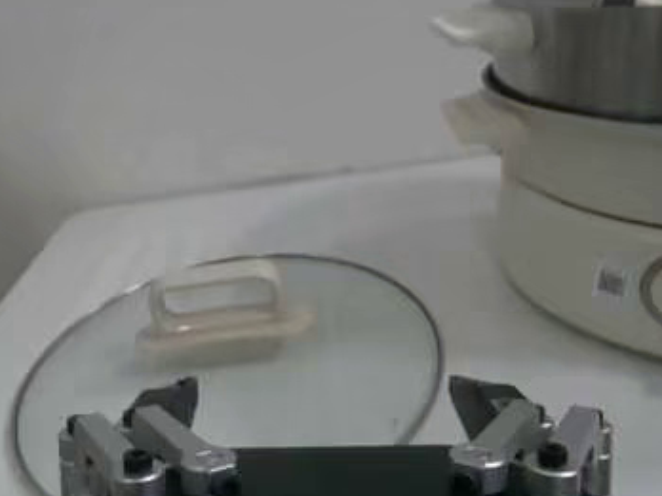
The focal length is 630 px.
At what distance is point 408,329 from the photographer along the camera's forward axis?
432 millimetres

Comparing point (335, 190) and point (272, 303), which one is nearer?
point (272, 303)

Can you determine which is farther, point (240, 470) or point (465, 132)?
point (465, 132)

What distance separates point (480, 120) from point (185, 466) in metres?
0.313

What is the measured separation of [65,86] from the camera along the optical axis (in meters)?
0.658

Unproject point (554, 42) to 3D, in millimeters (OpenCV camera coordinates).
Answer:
(119, -110, 340)

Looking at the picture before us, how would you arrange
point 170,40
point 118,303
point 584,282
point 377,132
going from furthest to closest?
point 377,132 > point 170,40 > point 118,303 > point 584,282

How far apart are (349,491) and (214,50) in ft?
1.902

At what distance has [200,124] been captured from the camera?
68.7 cm

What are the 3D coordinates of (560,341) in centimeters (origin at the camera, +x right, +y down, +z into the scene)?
(14.5, 5.9, 40.7)

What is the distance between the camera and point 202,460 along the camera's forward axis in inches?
6.12

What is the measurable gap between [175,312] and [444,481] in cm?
28.9

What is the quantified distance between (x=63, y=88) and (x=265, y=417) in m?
0.471

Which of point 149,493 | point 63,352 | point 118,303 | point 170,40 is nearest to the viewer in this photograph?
point 149,493

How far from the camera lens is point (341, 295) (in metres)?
0.478

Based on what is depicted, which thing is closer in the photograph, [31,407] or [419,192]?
[31,407]

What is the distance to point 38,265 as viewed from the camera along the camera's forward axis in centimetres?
59.0

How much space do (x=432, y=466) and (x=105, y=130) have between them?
618mm

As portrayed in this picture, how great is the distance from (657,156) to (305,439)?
0.775 ft

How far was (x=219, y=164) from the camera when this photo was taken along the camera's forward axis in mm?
709

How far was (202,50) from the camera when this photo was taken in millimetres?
651

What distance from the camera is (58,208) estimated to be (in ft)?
2.355

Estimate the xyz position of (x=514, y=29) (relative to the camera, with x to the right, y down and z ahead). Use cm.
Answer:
(10.2, -12.3, 35.5)
